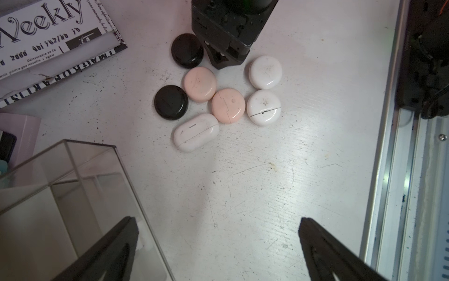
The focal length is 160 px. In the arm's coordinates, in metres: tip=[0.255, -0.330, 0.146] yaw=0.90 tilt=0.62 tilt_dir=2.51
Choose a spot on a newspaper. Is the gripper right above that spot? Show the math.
Newspaper: pixel (48, 36)
Where the gripper would land: (227, 189)
Gap right in the image ≈ -0.227 m
Gap up in the image ≈ 0.186 m
Image right, in the arm's axes = (cos(yaw), sin(yaw)) = (cos(0.90), sin(0.90)) = (0.622, 0.783)
Image up, in the arm's axes = (-sin(yaw), cos(yaw)) = (-0.783, 0.622)
Move = gap right × image right + gap up × image up = -0.227 × (0.622, 0.783) + 0.186 × (-0.783, 0.622) = (-0.287, -0.062) m
Goal = tip + move = (0.255, -0.330) + (-0.287, -0.062) = (-0.032, -0.392) m
Distance to move = √((-0.287)² + (-0.062)²) = 0.294 m
Lined up (within 0.02 m)? 0.294 ≥ 0.02, so no
